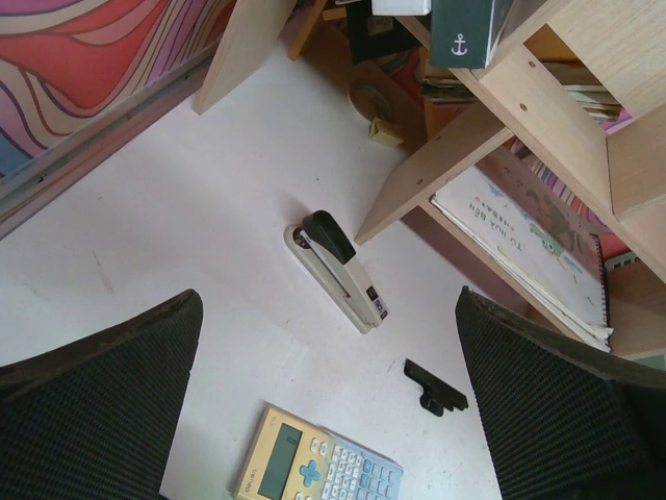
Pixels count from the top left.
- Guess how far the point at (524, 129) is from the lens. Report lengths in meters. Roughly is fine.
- I'd estimate 0.34 m.
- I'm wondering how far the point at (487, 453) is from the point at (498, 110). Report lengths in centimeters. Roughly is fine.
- Straight line: 41 cm.
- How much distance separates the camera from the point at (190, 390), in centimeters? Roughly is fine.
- About 36 cm from the camera.
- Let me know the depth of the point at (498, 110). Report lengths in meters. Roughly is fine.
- 0.34 m.
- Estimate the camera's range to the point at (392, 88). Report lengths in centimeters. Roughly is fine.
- The point at (392, 88) sits about 72 cm away.
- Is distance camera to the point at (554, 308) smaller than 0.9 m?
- Yes
